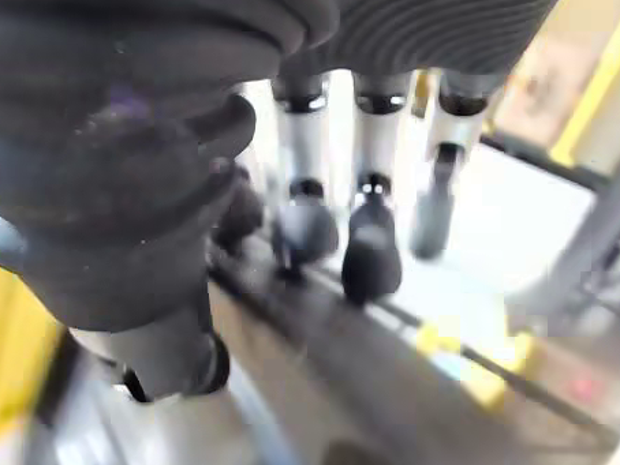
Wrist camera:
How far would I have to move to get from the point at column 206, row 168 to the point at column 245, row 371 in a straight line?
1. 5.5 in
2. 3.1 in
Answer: 2
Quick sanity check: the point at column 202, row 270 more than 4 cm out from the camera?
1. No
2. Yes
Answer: 2
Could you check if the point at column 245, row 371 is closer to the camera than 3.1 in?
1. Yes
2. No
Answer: 2
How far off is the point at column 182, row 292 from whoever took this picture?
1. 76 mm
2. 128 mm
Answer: 1
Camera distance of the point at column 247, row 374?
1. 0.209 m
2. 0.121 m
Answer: 2
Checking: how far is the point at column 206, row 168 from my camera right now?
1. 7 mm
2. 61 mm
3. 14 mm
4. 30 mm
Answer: 2
